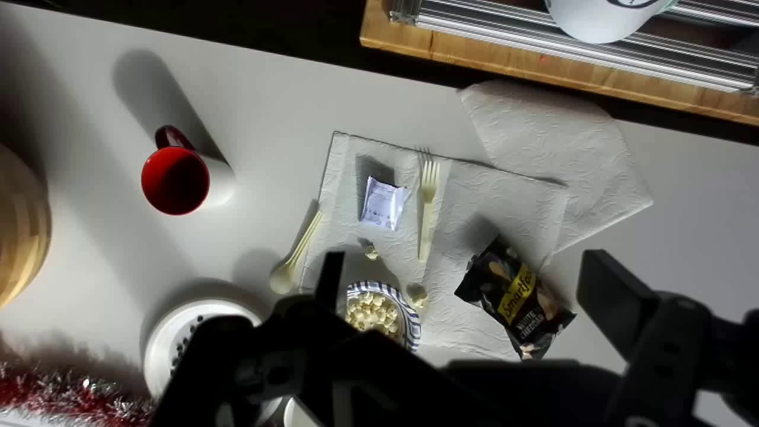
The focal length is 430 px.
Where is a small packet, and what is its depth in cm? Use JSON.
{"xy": [382, 205], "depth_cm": 64.5}
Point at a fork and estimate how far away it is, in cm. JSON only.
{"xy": [426, 214], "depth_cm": 65.3}
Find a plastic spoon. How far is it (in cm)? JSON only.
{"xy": [289, 267], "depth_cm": 66.9}
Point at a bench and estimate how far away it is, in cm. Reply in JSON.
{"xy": [255, 100], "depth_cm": 66.0}
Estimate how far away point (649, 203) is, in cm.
64.1
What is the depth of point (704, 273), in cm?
64.4
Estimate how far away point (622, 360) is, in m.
0.658
